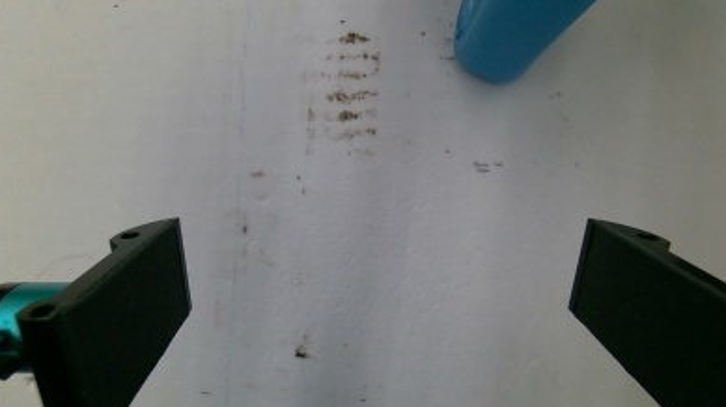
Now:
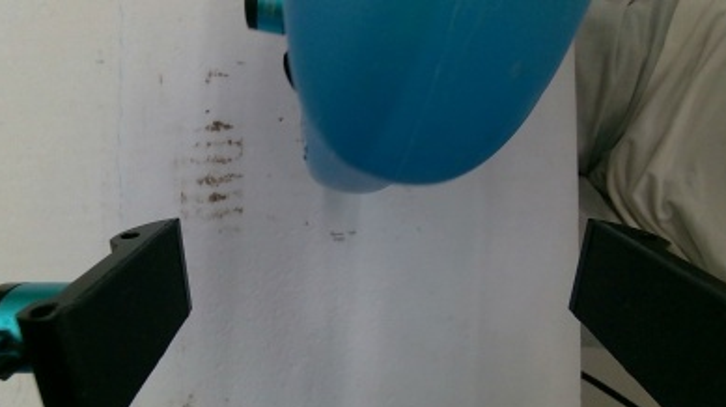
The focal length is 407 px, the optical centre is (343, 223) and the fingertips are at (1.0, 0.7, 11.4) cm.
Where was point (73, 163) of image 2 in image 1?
[195, 72]
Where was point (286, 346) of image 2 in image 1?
[416, 288]
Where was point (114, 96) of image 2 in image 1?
[243, 4]
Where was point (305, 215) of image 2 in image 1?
[445, 141]
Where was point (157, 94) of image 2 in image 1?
[289, 2]
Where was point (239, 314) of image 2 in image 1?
[365, 248]
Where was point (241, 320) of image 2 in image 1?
[367, 255]
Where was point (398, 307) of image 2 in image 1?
[548, 253]
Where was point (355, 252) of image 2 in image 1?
[501, 187]
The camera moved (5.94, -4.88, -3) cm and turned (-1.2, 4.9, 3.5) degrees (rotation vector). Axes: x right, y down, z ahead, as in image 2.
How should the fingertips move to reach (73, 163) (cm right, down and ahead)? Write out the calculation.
Same point in image 1: (195, 72)
Lens distortion: small
Corrected for the turn = (195, 72) rotated by (1.2, -4.9, -3.5) degrees = (143, 67)
Shift in y = 67 - 163 = -96 px
Pixels from centre = 67 - 223 = -156 px
Depth = (focal length · move down - pixels from centre · move ahead) / shift = (407 · (-4.88) - (-156) · (-3)) / (-96) = (-1986.16 - 468) / (-96) = -2454.16 / (-96) = 25.6 cm
Right of the camera ≈ -17.2 cm
Down from the camera ≈ -3.9 cm
Offset = (right, down, depth) - fingertips = (-17.2, -3.9, 25.6) - (1.0, 0.7, 11.4) = (-18.2, -4.6, 14.2) cm
Between the fingers? no
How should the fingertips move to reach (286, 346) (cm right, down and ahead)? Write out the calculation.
Same point in image 1: (416, 288)
Lens distortion: small
Corrected for the turn = (416, 288) rotated by (1.2, -4.9, -3.5) degrees = (384, 275)
Shift in x = 384 - 286 = 98 px
Pixels from centre = 384 - 343 = 41 px
Depth = (focal length · move right - pixels from centre · move ahead) / shift = (407 · 5.94 - 41 · (-3)) / 98 = (2417.58 - (-123)) / 98 = 2540.58 / 98 = 25.9 cm
Right of the camera = (x - centre x) · depth / focal length = (286 - 343) · 25.9 / 407 = -3.6 cm
Down from the camera = (y - centre y) · depth / focal length = (346 - 223) · 25.9 / 407 = 7.8 cm
Offset = (right, down, depth) - fingertips = (-3.6, 7.8, 25.9) - (1.0, 0.7, 11.4) = (-4.6, 7.1, 14.5) cm
Between the fingers? no
